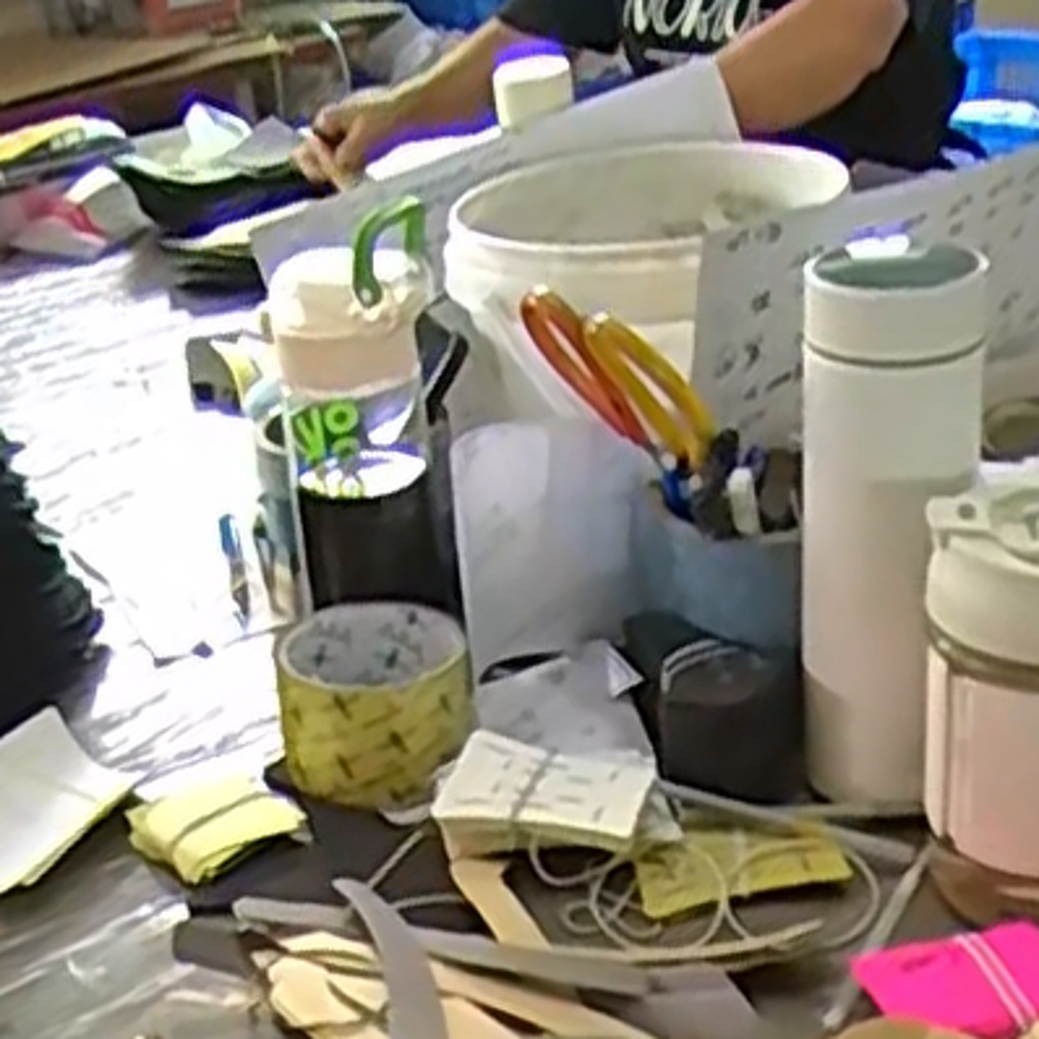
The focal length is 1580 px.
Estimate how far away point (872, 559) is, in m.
0.597
